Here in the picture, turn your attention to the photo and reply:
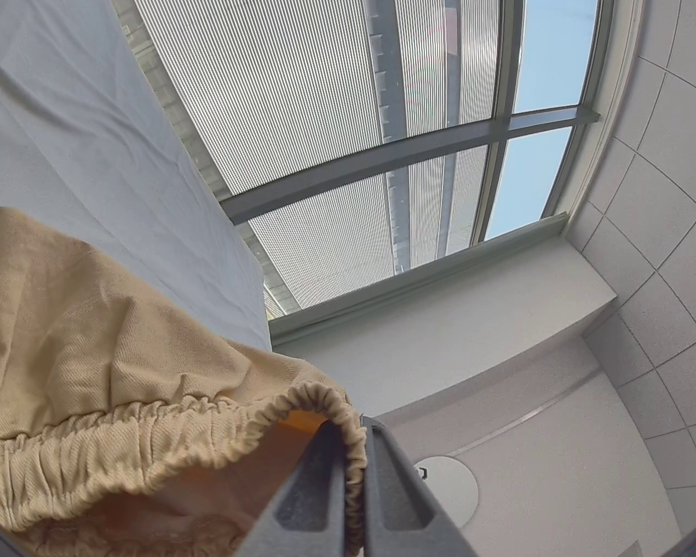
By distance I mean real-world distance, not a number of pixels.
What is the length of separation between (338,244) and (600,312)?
2.349 meters

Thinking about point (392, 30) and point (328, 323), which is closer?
point (392, 30)

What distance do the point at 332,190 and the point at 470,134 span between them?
84.4 centimetres

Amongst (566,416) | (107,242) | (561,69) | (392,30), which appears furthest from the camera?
(566,416)

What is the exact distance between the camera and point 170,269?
0.645 m

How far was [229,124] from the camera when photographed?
107.5 centimetres

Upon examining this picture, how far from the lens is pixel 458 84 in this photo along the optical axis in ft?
4.051

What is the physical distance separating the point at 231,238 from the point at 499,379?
7.601 feet

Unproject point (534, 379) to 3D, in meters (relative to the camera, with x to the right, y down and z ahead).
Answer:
(1.678, 0.914, 2.188)

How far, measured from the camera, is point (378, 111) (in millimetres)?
1255

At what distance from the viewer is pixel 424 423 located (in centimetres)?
220.0

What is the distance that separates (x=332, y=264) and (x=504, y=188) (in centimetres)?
135.8

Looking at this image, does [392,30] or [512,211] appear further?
[512,211]

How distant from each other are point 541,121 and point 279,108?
159.1 cm

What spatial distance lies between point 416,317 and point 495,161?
1.213 metres

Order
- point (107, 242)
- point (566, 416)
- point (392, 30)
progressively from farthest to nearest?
point (566, 416), point (392, 30), point (107, 242)

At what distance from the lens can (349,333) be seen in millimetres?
2065

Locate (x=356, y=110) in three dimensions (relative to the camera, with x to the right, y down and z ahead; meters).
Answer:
(0.039, -0.794, 1.217)

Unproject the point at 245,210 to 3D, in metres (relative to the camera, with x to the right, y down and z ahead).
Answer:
(-0.504, -0.337, 1.328)

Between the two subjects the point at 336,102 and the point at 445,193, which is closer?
the point at 336,102

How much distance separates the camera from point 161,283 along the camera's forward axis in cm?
59.0

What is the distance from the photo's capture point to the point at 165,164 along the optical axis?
2.508 feet

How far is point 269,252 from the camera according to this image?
1.595 metres
